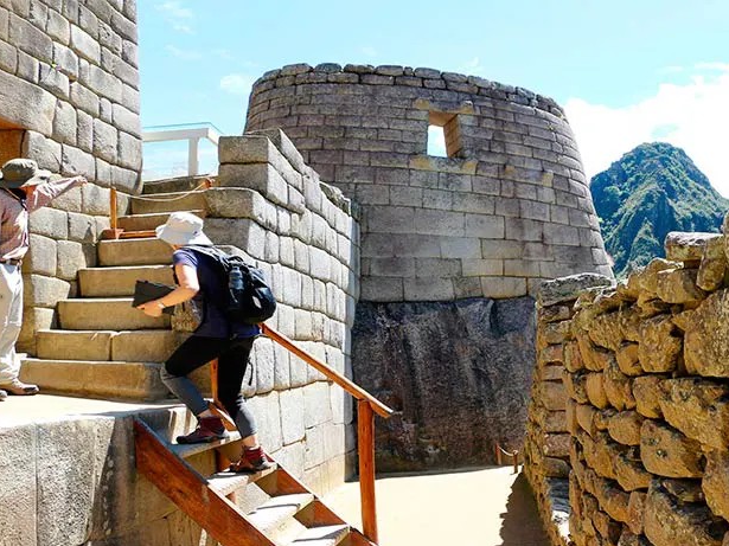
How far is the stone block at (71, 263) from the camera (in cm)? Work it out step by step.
Endpoints: (71, 240), (71, 280)
Actual span ≈ 29.7 cm
Span in pixels = 280 - 240 = 40 px
Focal length ≈ 700 px
Depth = focal length · actual span / span in pixels = 700 · 29.7 / 40 = 519.8 cm
